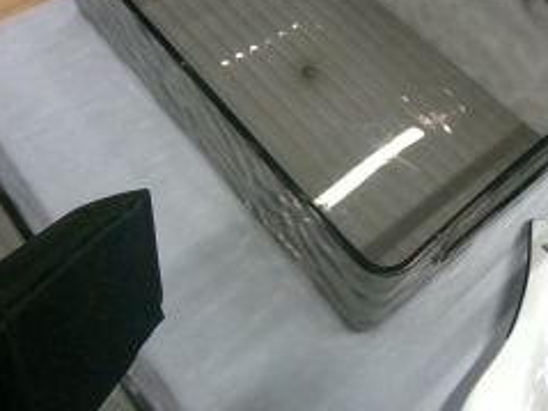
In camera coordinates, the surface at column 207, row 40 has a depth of 11.5 in.
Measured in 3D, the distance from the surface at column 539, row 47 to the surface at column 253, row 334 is 7.5 in.
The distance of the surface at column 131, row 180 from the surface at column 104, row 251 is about 7.1 in.
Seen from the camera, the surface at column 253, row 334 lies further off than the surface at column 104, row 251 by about 5.4 in.
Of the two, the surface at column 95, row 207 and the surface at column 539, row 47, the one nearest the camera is the surface at column 95, row 207.
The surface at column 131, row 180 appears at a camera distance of 10.0 in.
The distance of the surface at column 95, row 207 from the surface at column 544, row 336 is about 7.3 in.
